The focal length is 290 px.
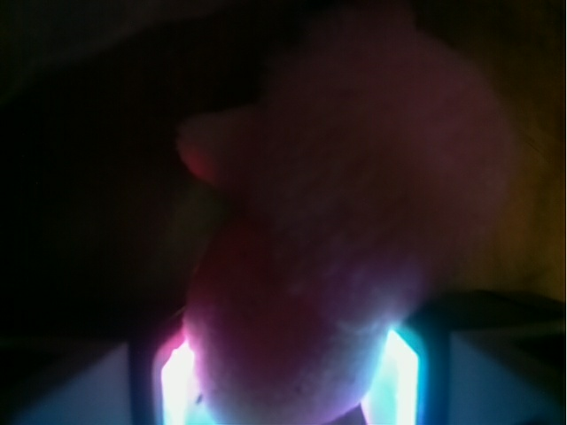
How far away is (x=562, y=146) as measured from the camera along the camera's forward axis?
0.066 meters

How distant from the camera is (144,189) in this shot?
0.230ft

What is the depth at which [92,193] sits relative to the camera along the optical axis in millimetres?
69
